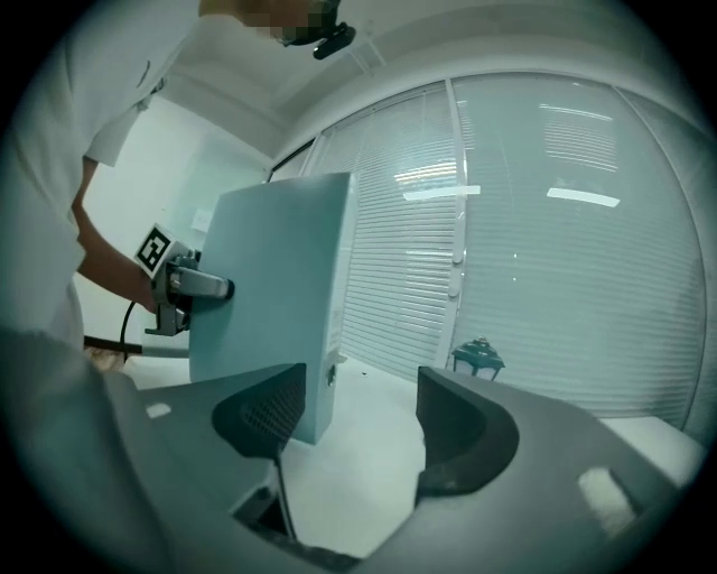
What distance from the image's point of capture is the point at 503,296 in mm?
366

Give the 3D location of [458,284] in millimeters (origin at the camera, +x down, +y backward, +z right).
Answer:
(-1, -427, 272)

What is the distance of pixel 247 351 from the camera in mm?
169

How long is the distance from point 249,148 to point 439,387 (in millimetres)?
2637

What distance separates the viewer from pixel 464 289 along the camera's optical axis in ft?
1.407

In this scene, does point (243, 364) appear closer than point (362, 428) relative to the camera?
Yes

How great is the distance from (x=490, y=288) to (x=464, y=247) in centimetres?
13.8

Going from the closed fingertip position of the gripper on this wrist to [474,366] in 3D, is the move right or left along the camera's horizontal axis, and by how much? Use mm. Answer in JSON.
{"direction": "right", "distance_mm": 153}

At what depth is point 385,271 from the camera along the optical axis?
1.943ft

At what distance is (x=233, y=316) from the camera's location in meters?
0.179

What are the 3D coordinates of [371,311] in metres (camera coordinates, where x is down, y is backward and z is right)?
(0.094, -0.594, 0.041)

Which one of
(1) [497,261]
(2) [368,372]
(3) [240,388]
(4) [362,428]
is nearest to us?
(3) [240,388]

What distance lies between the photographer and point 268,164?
5.661 feet

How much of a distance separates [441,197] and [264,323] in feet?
2.053

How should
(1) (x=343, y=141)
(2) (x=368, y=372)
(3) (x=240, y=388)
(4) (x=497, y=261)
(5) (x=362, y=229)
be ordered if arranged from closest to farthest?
(3) (x=240, y=388)
(4) (x=497, y=261)
(2) (x=368, y=372)
(5) (x=362, y=229)
(1) (x=343, y=141)

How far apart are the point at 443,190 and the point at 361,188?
15.45 inches

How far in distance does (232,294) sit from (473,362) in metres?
0.322

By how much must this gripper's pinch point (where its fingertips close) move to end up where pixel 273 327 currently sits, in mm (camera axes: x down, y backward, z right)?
(-7, -58, -84)

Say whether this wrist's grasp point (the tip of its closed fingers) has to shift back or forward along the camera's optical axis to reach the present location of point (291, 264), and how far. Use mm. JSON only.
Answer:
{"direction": "forward", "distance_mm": 62}

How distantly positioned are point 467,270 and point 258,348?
0.508 metres

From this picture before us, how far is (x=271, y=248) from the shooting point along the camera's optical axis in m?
0.177

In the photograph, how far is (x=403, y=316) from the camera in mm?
524

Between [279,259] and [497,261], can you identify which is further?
[497,261]

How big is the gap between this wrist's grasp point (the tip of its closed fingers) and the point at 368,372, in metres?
0.431

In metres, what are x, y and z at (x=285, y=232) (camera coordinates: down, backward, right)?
(-0.058, -0.175, -0.083)

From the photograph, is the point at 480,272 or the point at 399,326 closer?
the point at 480,272

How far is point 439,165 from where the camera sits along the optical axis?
540 millimetres
